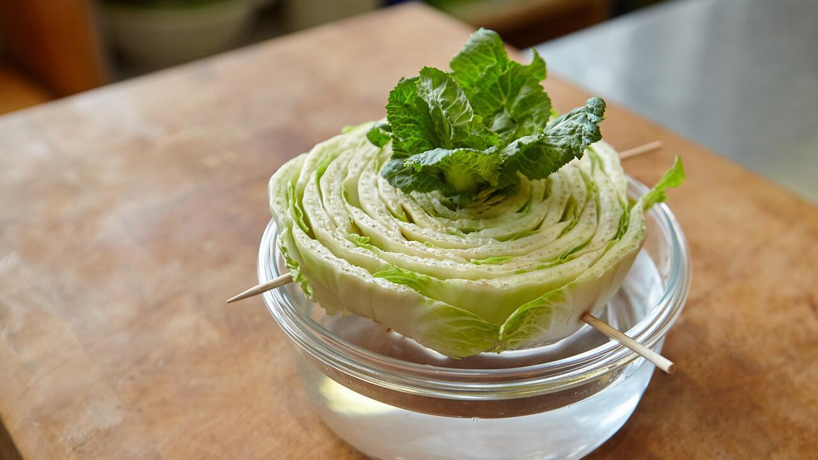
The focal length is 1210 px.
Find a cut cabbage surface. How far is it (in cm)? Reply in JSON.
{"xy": [459, 248], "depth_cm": 40.7}
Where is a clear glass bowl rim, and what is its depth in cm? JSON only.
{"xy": [484, 376], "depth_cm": 38.1}
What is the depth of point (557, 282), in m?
0.390
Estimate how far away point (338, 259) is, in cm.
39.2
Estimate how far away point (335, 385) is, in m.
0.409
